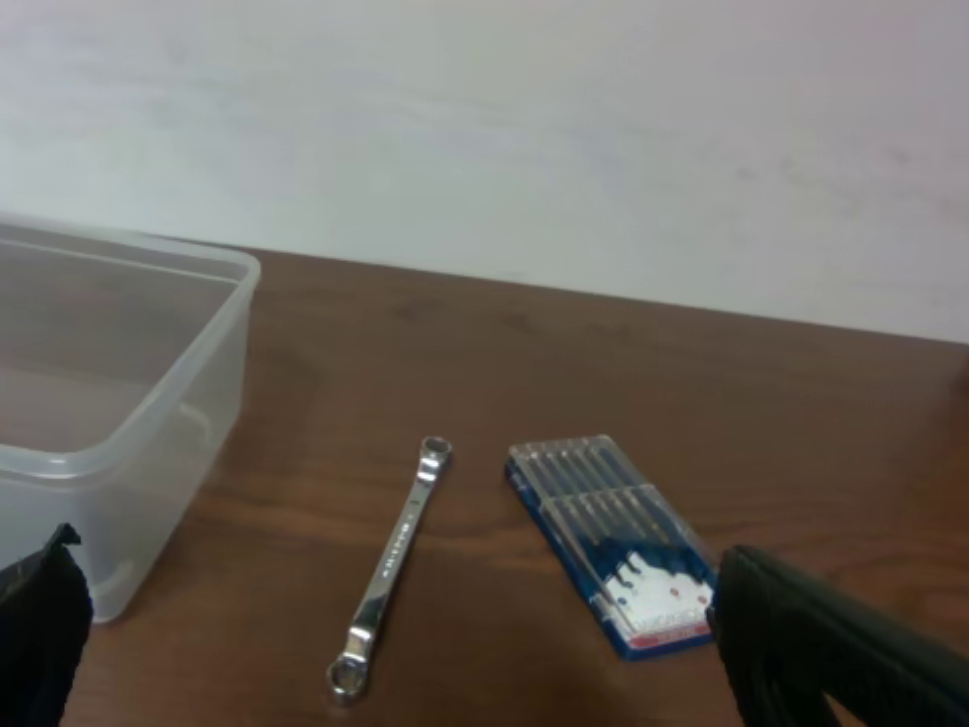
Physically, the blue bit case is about 5.3 inches in length.
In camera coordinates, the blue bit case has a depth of 13.2 inches.
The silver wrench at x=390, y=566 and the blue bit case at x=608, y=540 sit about 4.5 inches from each other.
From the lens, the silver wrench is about 12.3 inches away.
